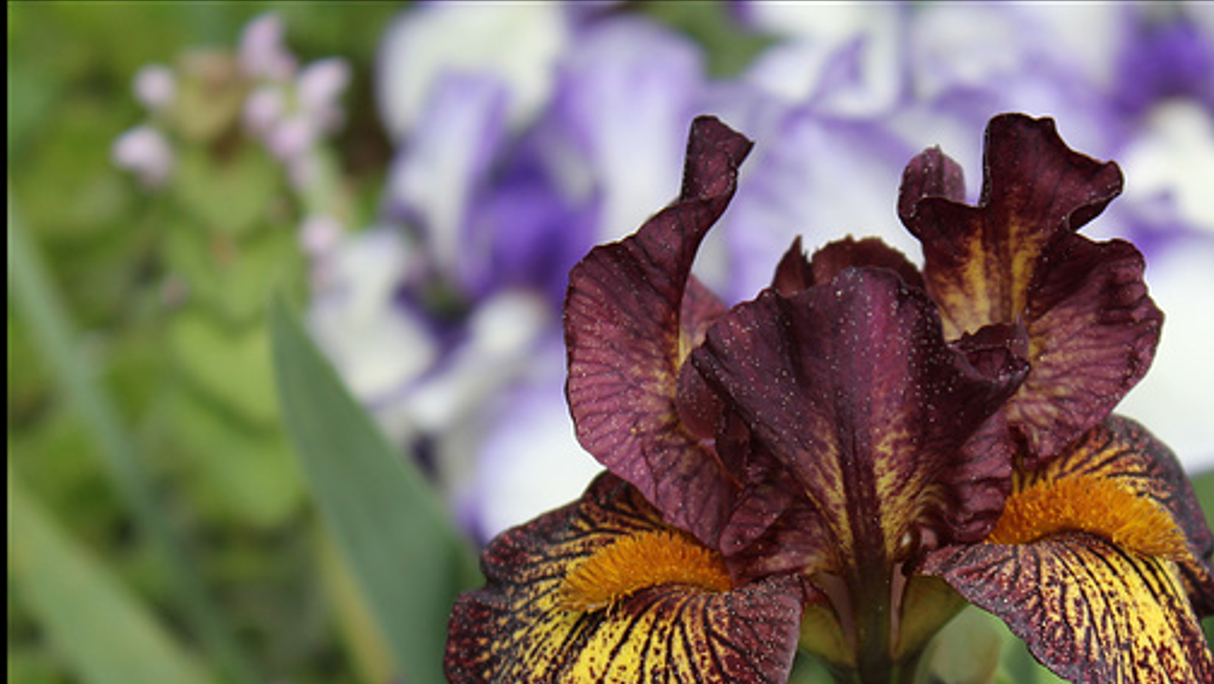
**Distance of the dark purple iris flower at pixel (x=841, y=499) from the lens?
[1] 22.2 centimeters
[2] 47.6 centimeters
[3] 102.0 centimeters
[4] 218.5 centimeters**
1

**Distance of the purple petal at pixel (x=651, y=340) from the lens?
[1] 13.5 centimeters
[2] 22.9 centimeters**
2

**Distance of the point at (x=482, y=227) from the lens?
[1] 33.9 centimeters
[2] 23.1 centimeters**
1

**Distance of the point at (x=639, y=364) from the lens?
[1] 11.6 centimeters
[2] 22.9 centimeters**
2

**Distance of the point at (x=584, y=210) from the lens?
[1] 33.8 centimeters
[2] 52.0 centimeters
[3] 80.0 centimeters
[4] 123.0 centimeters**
1

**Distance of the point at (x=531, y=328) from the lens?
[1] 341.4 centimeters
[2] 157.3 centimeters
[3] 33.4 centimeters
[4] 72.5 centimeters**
3

